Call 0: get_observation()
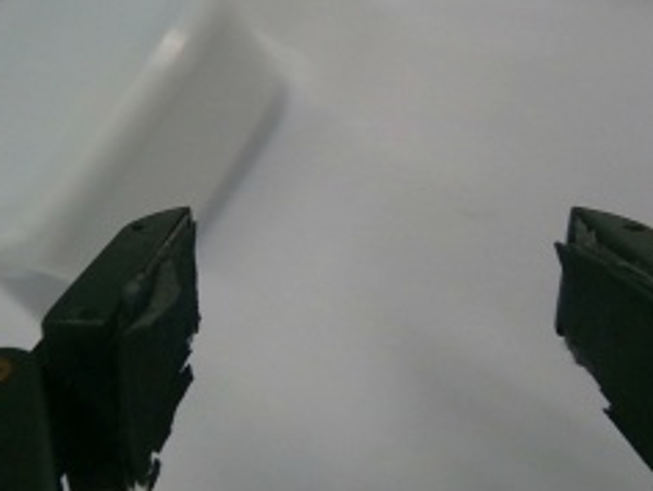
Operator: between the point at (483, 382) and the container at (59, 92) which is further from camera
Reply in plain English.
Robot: Looks like the container at (59, 92).
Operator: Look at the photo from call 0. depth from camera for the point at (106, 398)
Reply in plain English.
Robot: The depth is 7.0cm.
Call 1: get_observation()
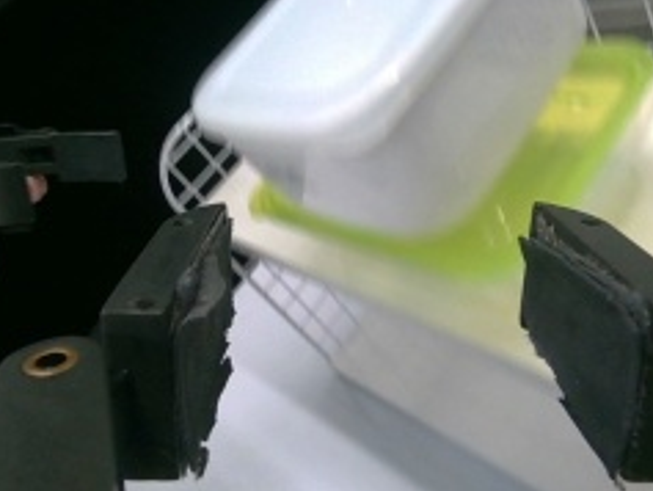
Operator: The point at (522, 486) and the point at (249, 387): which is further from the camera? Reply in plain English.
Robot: The farther one is the point at (249, 387).
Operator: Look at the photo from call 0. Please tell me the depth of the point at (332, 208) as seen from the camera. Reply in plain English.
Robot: Around 20.8cm.
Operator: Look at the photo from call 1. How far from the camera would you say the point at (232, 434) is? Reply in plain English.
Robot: Close to 55.2cm.
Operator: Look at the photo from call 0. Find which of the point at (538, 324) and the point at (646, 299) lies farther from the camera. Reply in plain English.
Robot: It would be the point at (538, 324).
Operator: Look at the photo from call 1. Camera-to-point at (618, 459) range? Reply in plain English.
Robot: Estimated at 7.8cm.
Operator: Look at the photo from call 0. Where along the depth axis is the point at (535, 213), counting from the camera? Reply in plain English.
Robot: Looks like 18.1cm.
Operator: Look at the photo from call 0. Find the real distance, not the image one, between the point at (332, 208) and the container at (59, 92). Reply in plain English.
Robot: 10.1cm
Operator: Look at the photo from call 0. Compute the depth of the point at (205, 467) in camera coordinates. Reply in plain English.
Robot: About 19.0cm.
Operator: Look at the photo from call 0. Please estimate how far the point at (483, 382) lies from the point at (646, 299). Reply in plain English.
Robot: roughly 9.7cm
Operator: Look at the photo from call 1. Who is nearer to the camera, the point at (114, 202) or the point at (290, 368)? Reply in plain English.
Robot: The point at (290, 368) is nearer.
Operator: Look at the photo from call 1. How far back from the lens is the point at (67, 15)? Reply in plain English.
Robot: The point at (67, 15) sits about 105.7cm away.
